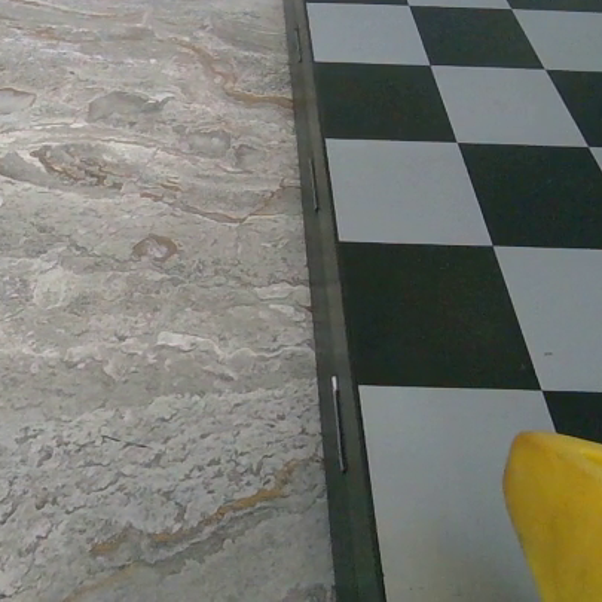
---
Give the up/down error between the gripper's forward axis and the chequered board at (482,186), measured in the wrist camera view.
1.8 cm up.
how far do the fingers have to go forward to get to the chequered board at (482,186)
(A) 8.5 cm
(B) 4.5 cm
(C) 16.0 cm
A
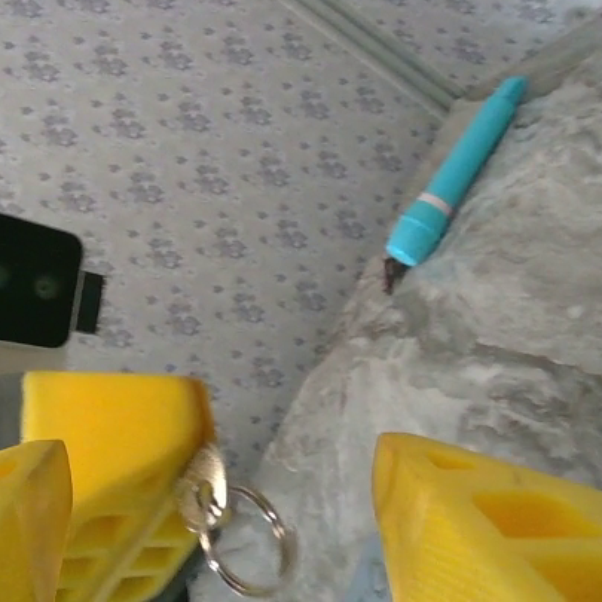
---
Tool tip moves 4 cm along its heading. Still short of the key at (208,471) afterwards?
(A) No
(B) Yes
A
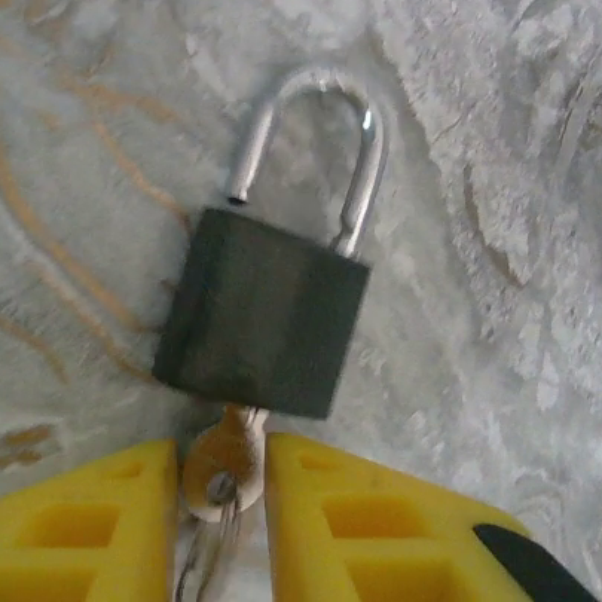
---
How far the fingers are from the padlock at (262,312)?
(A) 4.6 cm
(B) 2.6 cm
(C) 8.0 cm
B
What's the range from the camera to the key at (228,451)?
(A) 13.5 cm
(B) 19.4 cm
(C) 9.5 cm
C
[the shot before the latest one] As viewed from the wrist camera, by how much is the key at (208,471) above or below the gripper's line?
1.8 cm down.
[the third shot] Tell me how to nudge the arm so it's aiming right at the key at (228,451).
0.1 cm to the right, 0.1 cm up.
